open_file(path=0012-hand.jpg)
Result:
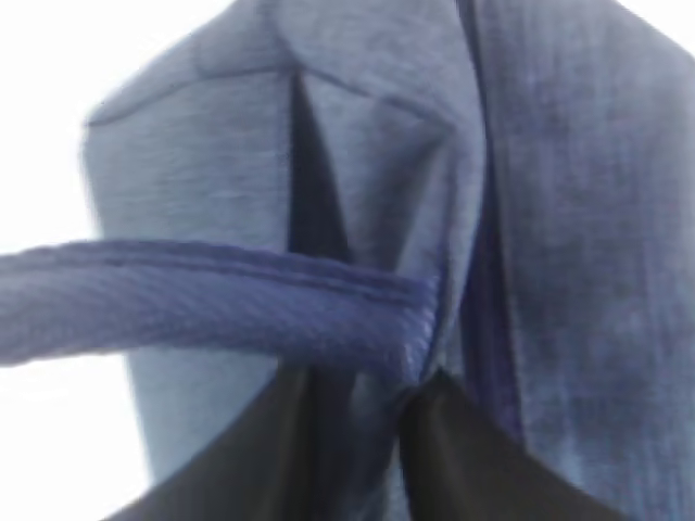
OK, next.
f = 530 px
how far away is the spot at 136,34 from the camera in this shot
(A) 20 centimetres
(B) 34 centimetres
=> (A) 20 centimetres
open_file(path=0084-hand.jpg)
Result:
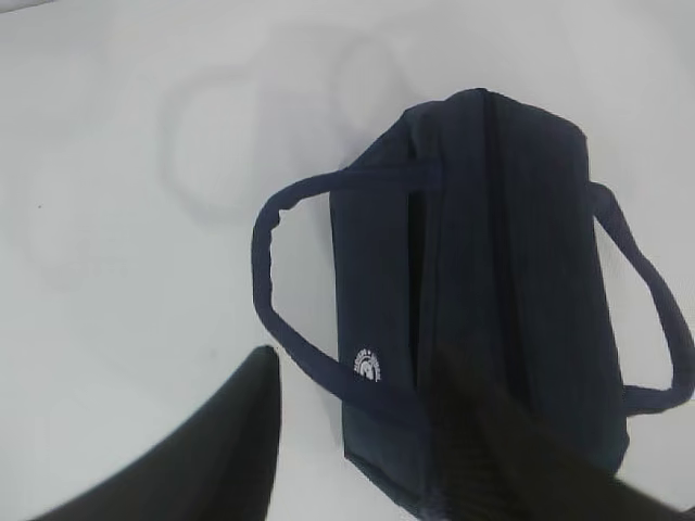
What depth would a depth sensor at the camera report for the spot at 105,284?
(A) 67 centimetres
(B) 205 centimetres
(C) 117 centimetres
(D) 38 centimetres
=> (D) 38 centimetres
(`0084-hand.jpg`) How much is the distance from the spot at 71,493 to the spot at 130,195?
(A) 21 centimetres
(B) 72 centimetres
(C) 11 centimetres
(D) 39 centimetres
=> (A) 21 centimetres
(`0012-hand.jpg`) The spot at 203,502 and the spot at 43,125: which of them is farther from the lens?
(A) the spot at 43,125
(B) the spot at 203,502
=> (A) the spot at 43,125
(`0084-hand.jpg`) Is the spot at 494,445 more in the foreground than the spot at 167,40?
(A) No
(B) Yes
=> (B) Yes
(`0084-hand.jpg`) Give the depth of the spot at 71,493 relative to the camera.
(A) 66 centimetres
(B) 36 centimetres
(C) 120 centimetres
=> (B) 36 centimetres
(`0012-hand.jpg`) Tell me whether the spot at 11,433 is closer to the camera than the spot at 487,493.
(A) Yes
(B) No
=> (B) No
